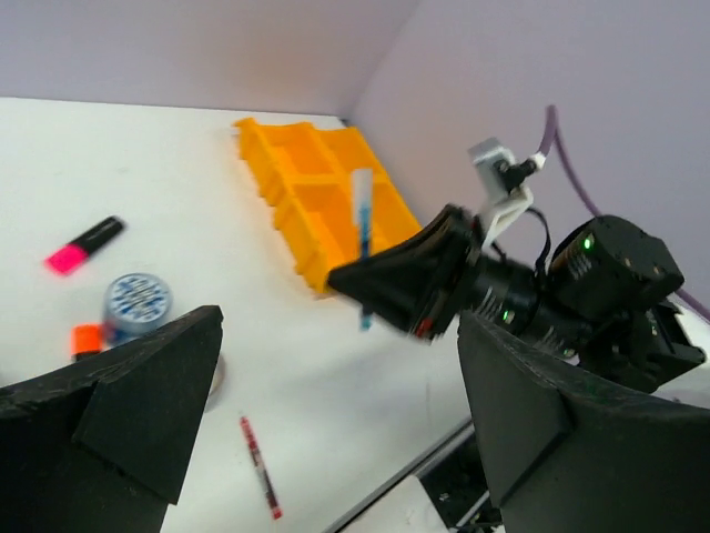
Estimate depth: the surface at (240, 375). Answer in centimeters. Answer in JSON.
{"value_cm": 54.1}

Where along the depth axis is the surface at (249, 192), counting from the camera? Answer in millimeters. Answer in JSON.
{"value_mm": 732}

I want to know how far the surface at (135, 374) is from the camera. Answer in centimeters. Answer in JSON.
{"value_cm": 9.3}

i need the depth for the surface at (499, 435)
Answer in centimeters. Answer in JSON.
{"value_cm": 10.6}

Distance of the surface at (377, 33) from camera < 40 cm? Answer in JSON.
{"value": false}

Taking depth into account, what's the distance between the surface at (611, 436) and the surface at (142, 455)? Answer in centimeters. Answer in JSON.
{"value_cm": 9.2}

